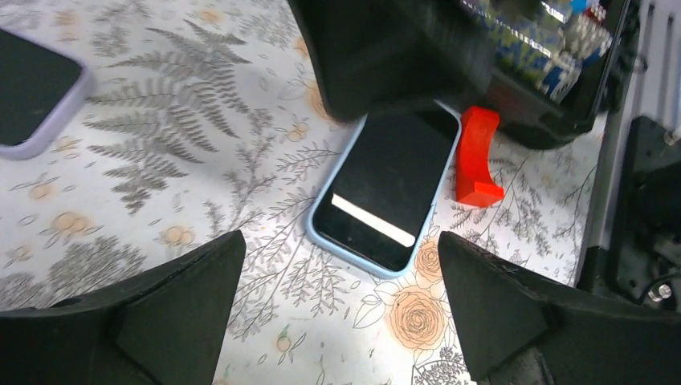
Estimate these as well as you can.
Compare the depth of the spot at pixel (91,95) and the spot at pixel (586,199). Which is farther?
spot at pixel (586,199)
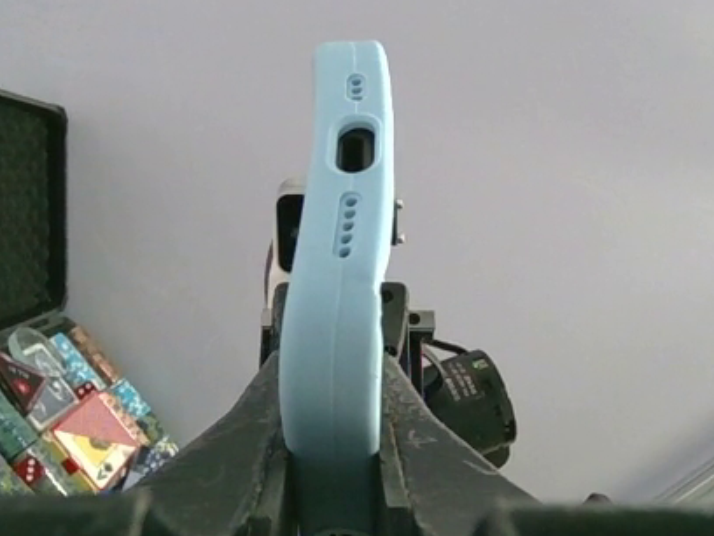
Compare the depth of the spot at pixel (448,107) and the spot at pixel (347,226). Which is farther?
spot at pixel (448,107)
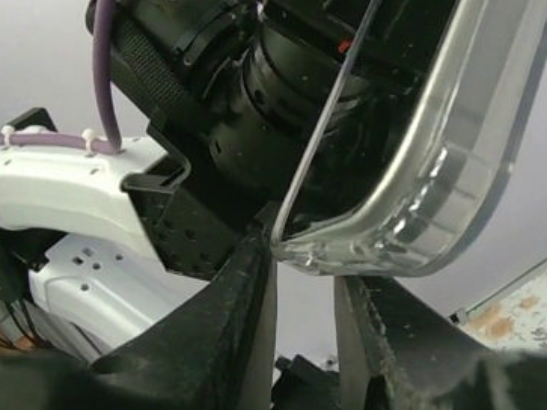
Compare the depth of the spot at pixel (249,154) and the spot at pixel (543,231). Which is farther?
spot at pixel (543,231)
